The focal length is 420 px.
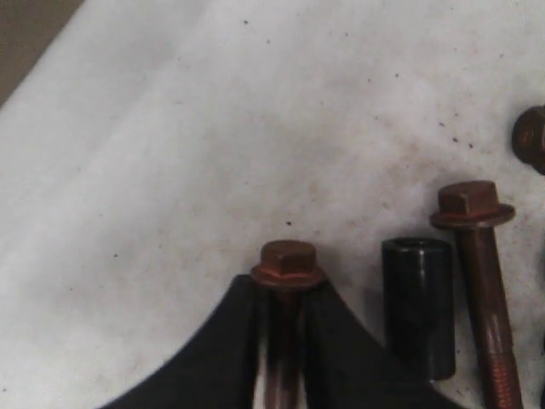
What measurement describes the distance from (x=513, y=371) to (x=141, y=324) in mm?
103

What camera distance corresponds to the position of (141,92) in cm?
11.9

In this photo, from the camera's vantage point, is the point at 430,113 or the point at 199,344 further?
the point at 430,113

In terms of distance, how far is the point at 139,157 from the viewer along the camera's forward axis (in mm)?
120

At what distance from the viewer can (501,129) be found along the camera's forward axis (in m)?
0.12

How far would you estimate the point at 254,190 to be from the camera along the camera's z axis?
0.395 feet

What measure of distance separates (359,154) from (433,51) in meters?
0.04

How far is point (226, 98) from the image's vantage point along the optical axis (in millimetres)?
119

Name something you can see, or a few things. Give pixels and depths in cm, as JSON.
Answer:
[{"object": "rust-brown hex-headed steel bolt", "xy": [289, 265], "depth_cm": 10.8}, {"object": "short black cylindrical metal sleeve", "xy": [417, 302], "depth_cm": 10.6}]

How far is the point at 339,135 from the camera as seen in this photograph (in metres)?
0.12

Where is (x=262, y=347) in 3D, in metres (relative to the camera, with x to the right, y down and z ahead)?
(-0.003, 0.044, 0.116)

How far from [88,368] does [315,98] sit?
102 millimetres

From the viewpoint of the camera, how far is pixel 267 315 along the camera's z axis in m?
0.11

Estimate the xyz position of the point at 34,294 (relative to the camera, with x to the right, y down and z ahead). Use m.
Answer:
(-0.069, 0.031, 0.122)

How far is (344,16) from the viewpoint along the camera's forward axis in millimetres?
118

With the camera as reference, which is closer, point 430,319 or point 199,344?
point 199,344

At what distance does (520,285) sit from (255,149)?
0.08m
